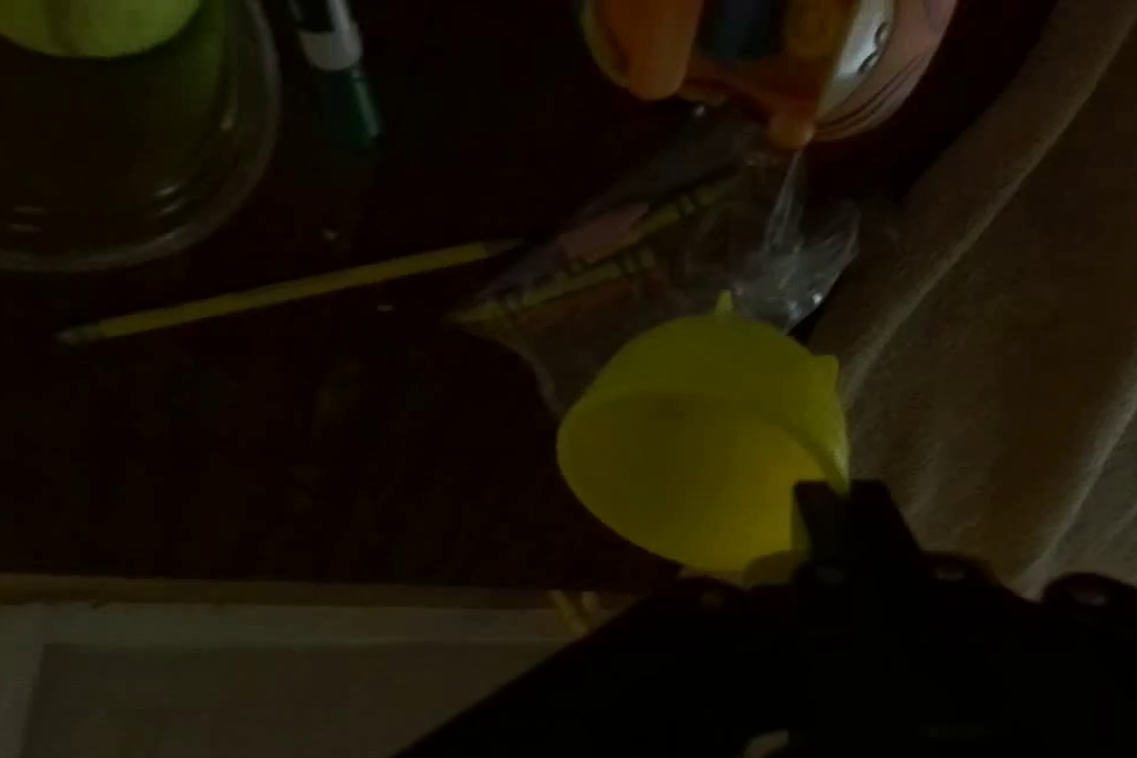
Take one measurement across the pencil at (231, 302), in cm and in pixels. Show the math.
Physical size ≈ 17.3 cm
Edges: (59, 339), (517, 243)
Size in the image = √((517 − 59)² + (339 − 243)²) = 468 px
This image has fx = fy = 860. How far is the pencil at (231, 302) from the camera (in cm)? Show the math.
Depth = focal length × physical size ÷ size in the image = 860 × 17.3 ÷ 468 = 31.8 cm
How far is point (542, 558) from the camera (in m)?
0.520
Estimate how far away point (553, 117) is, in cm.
30.6
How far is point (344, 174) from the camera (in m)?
0.301
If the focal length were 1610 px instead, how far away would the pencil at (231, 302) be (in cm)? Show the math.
Depth = focal length × physical size ÷ size in the image = 1610 × 17.3 ÷ 468 = 59.5 cm
